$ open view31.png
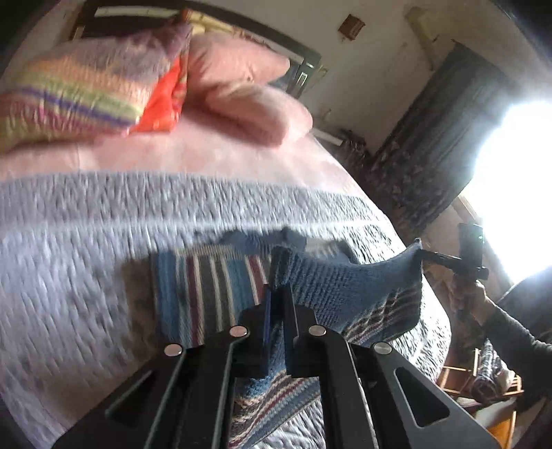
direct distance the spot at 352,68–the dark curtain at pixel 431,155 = 130 centimeters.
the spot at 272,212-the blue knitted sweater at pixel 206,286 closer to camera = The blue knitted sweater at pixel 206,286.
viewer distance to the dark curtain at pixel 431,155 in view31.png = 183 centimeters.
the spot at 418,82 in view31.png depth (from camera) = 166 centimeters.
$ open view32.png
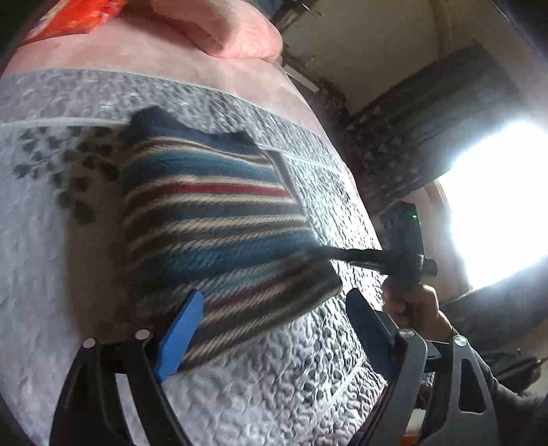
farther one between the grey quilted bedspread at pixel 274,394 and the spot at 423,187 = The spot at 423,187.
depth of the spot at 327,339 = 31 centimeters.
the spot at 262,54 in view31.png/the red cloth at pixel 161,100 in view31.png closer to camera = The red cloth at pixel 161,100 in view31.png.
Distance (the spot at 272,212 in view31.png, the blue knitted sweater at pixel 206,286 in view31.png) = 27 centimeters.
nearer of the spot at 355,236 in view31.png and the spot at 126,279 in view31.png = The spot at 126,279 in view31.png.
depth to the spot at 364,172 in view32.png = 215 centimeters.
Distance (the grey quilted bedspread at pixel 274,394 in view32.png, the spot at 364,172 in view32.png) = 237 centimeters.
